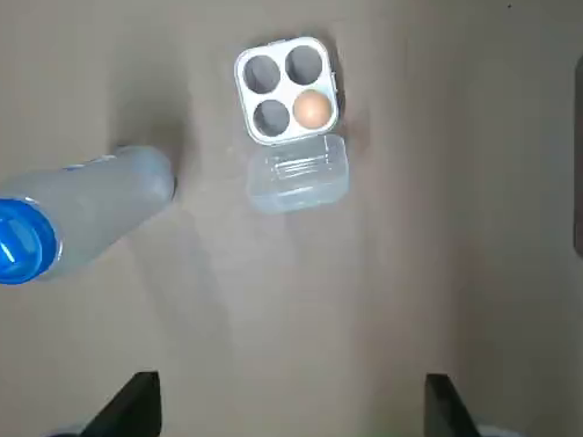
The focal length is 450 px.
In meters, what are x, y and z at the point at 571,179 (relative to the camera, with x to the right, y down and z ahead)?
(0.336, -0.047, 0.517)

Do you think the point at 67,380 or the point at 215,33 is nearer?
the point at 215,33

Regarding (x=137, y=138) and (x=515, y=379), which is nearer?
(x=137, y=138)

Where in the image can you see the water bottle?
(63, 223)

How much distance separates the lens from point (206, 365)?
0.630 meters

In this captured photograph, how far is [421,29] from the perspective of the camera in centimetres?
49.3

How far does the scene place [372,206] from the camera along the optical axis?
1.804ft

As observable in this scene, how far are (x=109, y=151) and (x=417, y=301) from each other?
430 mm

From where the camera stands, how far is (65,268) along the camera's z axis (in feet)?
1.197

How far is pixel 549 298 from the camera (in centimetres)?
55.8

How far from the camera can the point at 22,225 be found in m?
0.330

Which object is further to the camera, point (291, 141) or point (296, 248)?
point (296, 248)

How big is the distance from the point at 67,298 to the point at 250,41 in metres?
0.415

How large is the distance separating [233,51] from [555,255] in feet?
1.517

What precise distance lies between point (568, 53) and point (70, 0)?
0.556m

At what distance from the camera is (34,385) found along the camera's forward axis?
66.4 cm

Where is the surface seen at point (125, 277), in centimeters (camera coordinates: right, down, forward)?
(-21.8, 7.9, 60.6)

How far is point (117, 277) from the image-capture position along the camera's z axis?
1.992 feet

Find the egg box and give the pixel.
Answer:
[298, 173]
